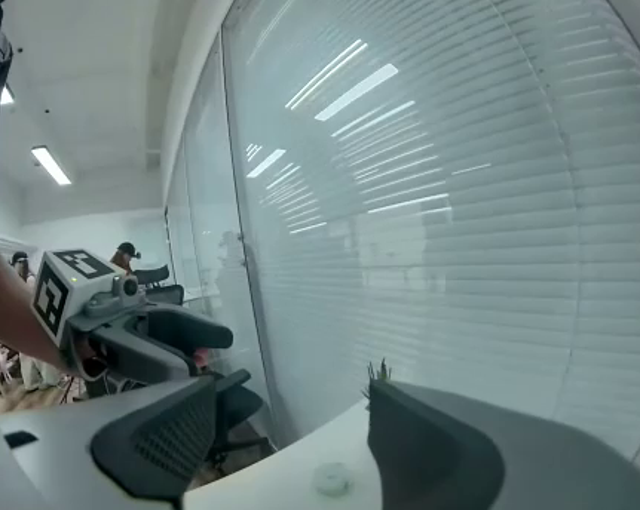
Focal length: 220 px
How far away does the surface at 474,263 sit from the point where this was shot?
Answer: approximately 12.2 in
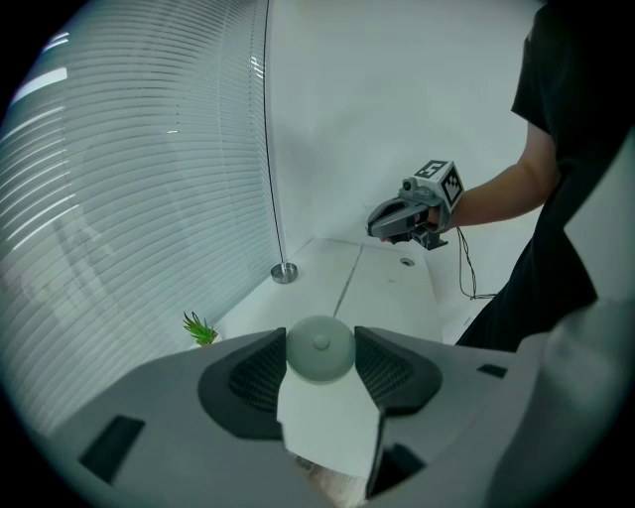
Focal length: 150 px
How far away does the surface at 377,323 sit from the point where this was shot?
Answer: approximately 14.3 in
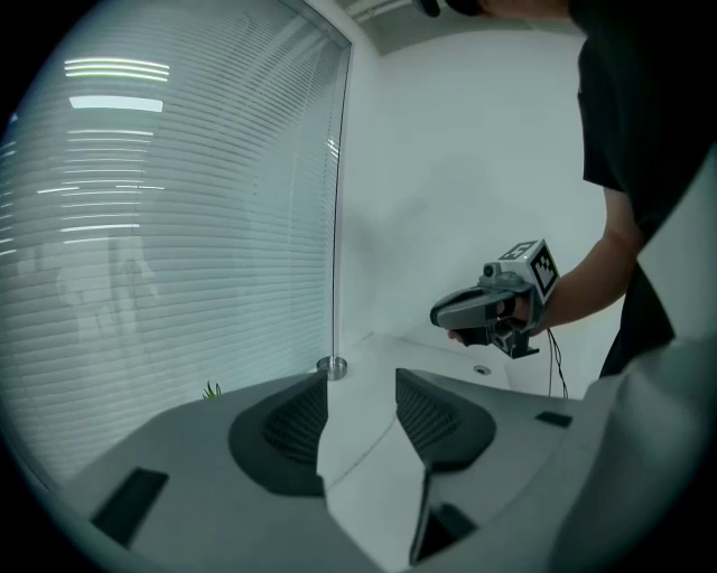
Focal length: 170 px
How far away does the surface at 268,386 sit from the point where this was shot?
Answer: approximately 2.6 in
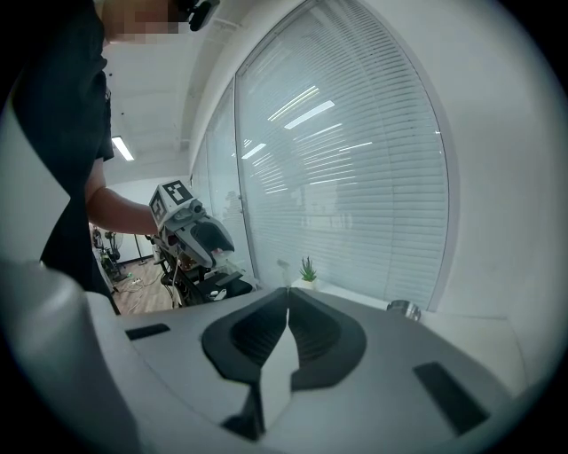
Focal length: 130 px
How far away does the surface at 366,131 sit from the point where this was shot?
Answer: approximately 13.0 in
